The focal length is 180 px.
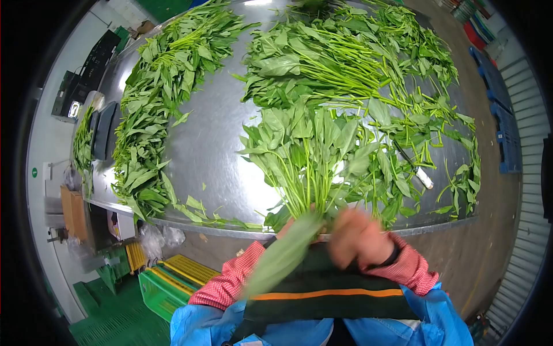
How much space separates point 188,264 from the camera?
1255mm

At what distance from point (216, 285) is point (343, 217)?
0.887ft

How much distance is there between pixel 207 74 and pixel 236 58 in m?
0.120

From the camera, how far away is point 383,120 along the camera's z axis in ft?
1.420

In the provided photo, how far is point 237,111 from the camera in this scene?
491mm

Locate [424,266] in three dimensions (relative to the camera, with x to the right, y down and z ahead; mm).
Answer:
(259, 163, 228)

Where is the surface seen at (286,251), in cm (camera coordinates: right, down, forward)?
(-0.2, 9.1, 21.1)

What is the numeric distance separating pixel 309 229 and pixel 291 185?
191 mm

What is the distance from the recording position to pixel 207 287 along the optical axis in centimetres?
27.7

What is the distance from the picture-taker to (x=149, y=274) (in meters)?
0.862

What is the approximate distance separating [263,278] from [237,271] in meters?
0.130

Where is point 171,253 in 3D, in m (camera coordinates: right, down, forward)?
(-1.227, 0.778, 1.440)

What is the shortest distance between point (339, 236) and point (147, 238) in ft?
6.866

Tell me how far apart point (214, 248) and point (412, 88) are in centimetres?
167.9

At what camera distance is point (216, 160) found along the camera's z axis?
0.497 meters

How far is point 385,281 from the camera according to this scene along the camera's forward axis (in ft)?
0.714

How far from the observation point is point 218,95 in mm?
499

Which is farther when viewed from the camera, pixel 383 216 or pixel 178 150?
pixel 178 150

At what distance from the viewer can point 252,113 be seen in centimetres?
48.8

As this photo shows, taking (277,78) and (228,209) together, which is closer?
(277,78)
